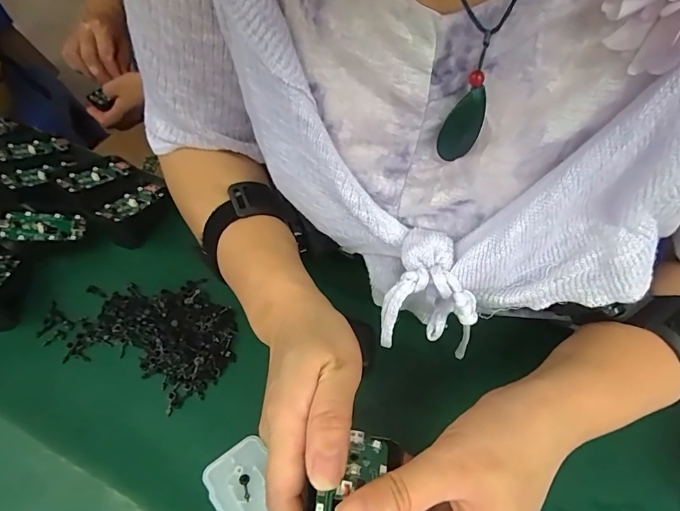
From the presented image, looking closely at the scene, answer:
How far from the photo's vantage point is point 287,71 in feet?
0.658

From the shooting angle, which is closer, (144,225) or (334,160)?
(334,160)

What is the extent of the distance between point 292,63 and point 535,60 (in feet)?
0.342

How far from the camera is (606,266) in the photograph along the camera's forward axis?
181 mm

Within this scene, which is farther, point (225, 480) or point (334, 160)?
point (225, 480)

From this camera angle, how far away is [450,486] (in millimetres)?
164

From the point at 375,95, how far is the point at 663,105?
11.4 cm

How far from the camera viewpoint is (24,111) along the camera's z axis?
0.988m

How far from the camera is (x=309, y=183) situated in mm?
237

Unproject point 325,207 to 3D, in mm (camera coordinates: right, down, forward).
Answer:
(-7, -26, 244)

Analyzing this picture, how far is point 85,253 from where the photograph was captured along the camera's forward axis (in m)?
0.395

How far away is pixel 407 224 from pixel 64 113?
114.0 cm

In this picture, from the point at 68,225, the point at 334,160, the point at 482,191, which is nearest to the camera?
the point at 482,191

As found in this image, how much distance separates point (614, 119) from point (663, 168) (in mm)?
26

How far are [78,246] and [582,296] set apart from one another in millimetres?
406

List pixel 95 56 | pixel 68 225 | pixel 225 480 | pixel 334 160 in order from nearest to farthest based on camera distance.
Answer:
pixel 334 160, pixel 225 480, pixel 68 225, pixel 95 56

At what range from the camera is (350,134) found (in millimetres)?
212

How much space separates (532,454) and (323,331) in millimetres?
116

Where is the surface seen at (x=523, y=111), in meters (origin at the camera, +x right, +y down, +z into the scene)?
(0.078, -0.060, 0.178)

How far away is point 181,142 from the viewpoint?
0.325 meters

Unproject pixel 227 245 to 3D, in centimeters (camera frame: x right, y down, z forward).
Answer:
(-7.6, -0.6, 29.7)

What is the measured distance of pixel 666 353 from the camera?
0.202 metres

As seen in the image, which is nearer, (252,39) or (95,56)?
(252,39)
